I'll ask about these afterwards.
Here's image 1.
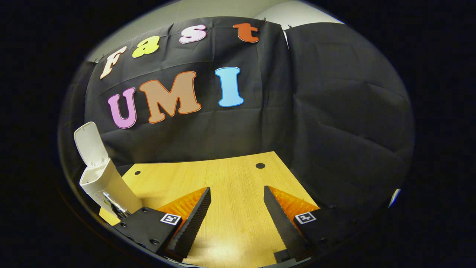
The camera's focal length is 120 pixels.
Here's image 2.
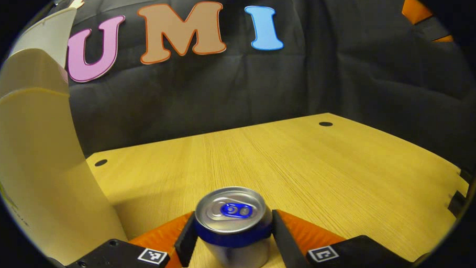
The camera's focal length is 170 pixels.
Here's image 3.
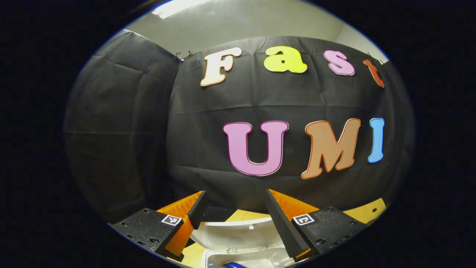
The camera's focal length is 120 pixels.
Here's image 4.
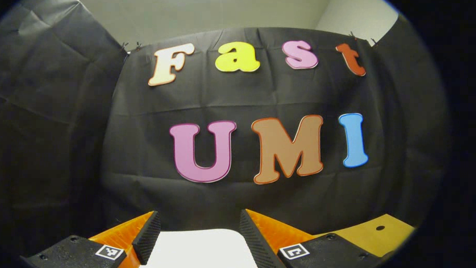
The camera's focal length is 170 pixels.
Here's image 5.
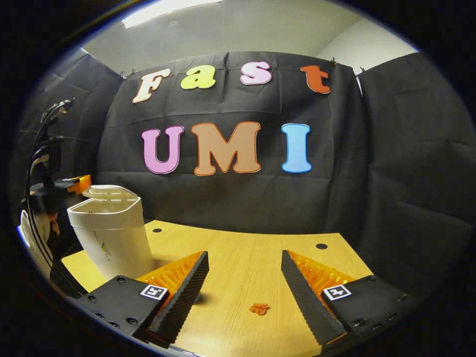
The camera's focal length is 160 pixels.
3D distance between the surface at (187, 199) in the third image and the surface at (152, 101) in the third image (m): 0.65
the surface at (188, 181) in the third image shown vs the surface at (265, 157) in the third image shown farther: surface at (188, 181) in the third image shown
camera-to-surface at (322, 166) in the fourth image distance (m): 0.65
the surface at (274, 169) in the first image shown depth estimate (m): 0.65
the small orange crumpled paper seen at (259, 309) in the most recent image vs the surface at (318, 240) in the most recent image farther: surface at (318, 240) in the most recent image
